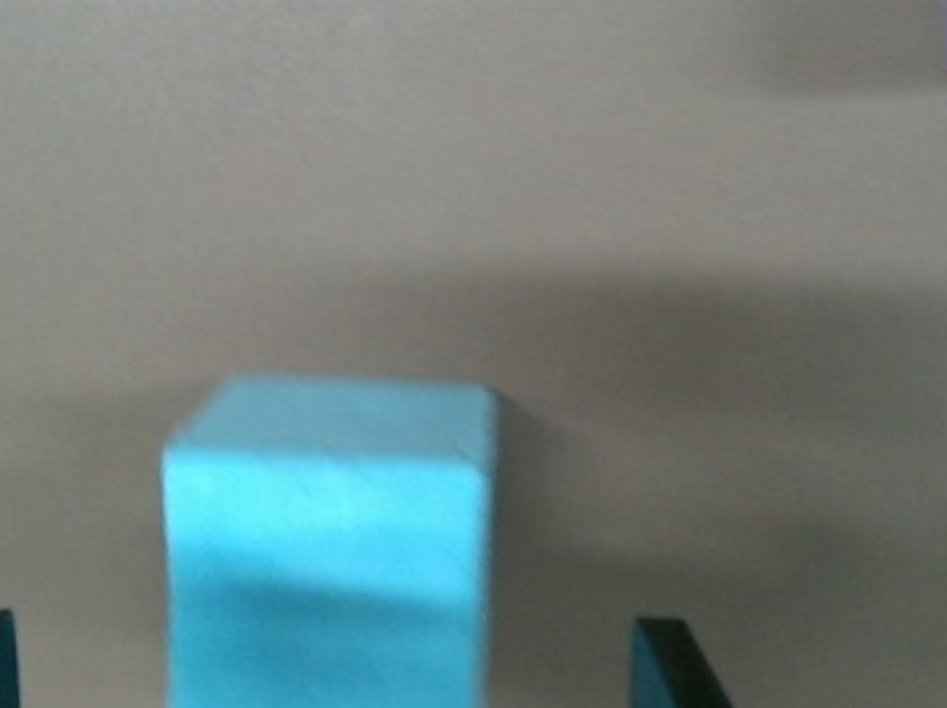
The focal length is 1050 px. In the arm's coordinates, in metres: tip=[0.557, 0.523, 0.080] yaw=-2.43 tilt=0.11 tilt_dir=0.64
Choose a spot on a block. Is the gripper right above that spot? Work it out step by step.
Block: pixel (326, 500)
Where the gripper would land: (362, 562)
Offset right in the picture ≈ -0.006 m
Offset up in the picture ≈ 0.012 m
Picture right, in the arm's axes = (cos(yaw), sin(yaw)) = (cos(-2.43), sin(-2.43)) = (-0.757, -0.653)
Picture up, in the arm's axes = (-sin(yaw), cos(yaw)) = (0.653, -0.757)
Move = offset right · picture right + offset up · picture up = -0.006 · (-0.757, -0.653) + 0.012 · (0.653, -0.757) = (0.012, -0.005) m
Target = tip + move = (0.557, 0.523) + (0.012, -0.005) = (0.569, 0.518) m
Length of the move = √(0.012² + (-0.005)²) = 0.013 m
Lined up (within 0.02 m)? 0.013 < 0.02, so yes
